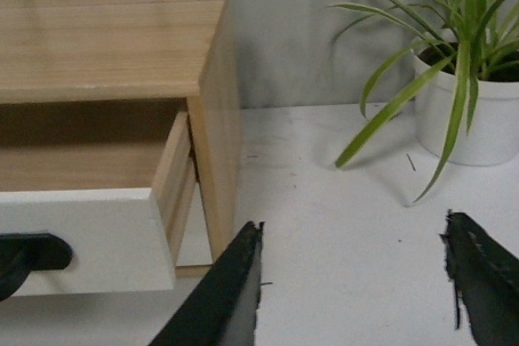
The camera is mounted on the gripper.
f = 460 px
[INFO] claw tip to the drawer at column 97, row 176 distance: 0.32 metres.
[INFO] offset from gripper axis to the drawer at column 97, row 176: Left 0.17 metres, down 0.15 metres.
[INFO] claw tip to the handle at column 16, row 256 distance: 0.23 metres.
